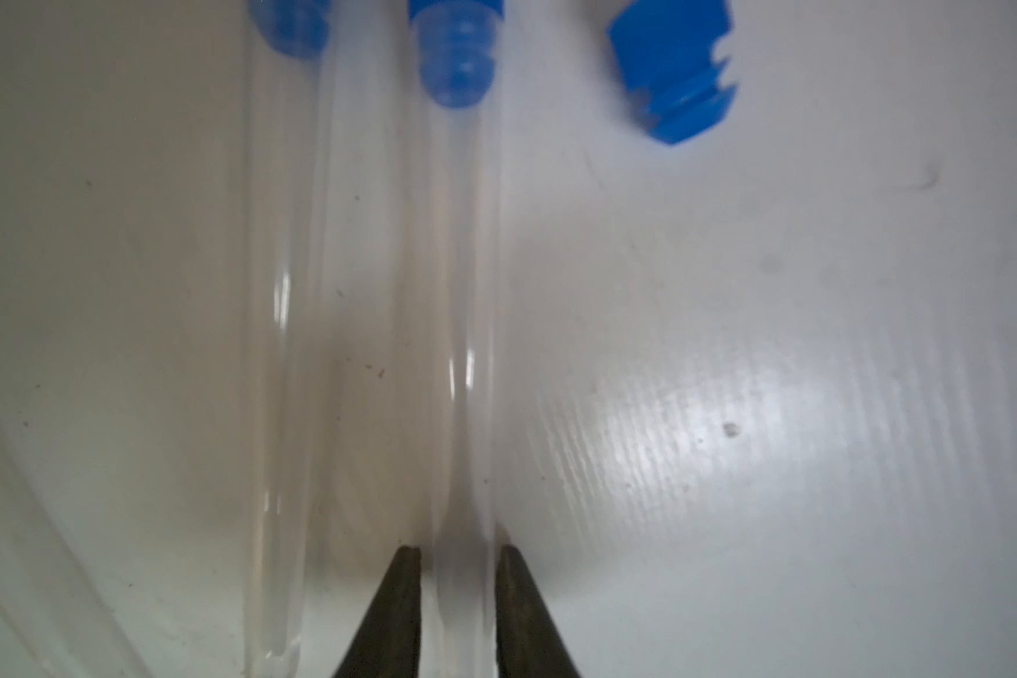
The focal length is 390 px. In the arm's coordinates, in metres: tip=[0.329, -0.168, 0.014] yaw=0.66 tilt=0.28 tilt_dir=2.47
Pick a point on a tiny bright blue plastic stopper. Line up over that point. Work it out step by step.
Tiny bright blue plastic stopper: pixel (291, 22)
Where the gripper would land: (459, 563)
Gap right in the picture ~ -0.028 m
Gap up in the picture ~ 0.108 m
Picture right, in the arm's axes = (cos(yaw), sin(yaw)) = (cos(0.66), sin(0.66)) = (0.790, 0.613)
Picture up, in the arm's axes = (-sin(yaw), cos(yaw)) = (-0.613, 0.790)
Move = gap right * picture right + gap up * picture up = -0.028 * (0.790, 0.613) + 0.108 * (-0.613, 0.790) = (-0.088, 0.068) m
Target = tip + move = (0.329, -0.168) + (-0.088, 0.068) = (0.241, -0.100) m
Distance to move = sqrt((-0.088)**2 + 0.068**2) = 0.111 m
Lined up before the move (within 0.02 m)? 0.111 >= 0.02, so no
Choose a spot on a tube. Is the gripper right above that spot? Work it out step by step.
Tube: pixel (465, 54)
Where the gripper would land: (459, 563)
Gap right in the picture ~ 0.003 m
Gap up in the picture ~ 0.102 m
Picture right, in the arm's axes = (cos(yaw), sin(yaw)) = (cos(0.66), sin(0.66)) = (0.790, 0.613)
Picture up, in the arm's axes = (-sin(yaw), cos(yaw)) = (-0.613, 0.790)
Move = gap right * picture right + gap up * picture up = 0.003 * (0.790, 0.613) + 0.102 * (-0.613, 0.790) = (-0.060, 0.082) m
Target = tip + move = (0.329, -0.168) + (-0.060, 0.082) = (0.269, -0.086) m
Distance to move = sqrt((-0.060)**2 + 0.082**2) = 0.102 m
Lined up (within 0.02 m)? 0.102 >= 0.02, so no
